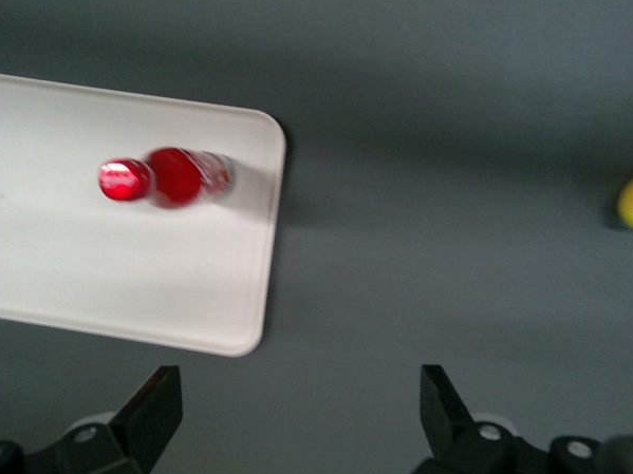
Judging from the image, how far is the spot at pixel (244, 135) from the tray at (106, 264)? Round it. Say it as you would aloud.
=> Twenty-one centimetres
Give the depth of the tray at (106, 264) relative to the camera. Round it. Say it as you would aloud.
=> Forty-six centimetres
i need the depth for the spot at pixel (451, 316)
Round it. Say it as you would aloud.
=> Forty-five centimetres
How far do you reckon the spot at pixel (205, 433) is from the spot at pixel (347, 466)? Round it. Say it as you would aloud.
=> Seventeen centimetres
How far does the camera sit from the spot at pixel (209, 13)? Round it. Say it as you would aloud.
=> Forty-two centimetres
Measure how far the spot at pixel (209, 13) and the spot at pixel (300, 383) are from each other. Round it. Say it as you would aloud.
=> Forty-one centimetres
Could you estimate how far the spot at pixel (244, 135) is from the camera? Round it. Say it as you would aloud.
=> Forty-three centimetres
